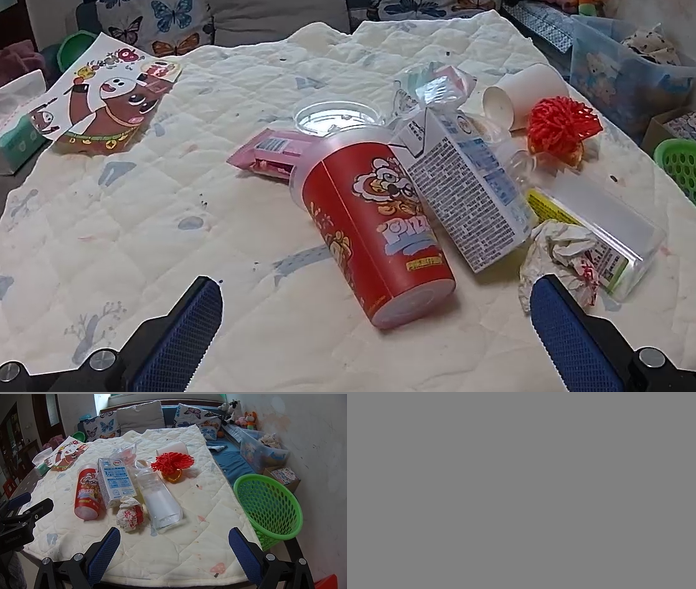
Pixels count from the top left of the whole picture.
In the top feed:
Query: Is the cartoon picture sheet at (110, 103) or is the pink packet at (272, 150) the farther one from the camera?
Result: That's the cartoon picture sheet.
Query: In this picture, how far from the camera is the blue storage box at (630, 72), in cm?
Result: About 91.6 centimeters.
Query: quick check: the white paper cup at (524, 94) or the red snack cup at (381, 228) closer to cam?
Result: It looks like the red snack cup is nearer.
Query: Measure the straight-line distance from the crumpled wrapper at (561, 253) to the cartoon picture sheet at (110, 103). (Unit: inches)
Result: Best guess: 22.4 inches.
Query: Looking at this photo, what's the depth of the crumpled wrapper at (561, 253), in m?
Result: Its depth is about 0.213 meters.
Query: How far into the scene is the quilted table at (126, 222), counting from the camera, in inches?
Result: The quilted table at (126, 222) sits about 12.1 inches away.
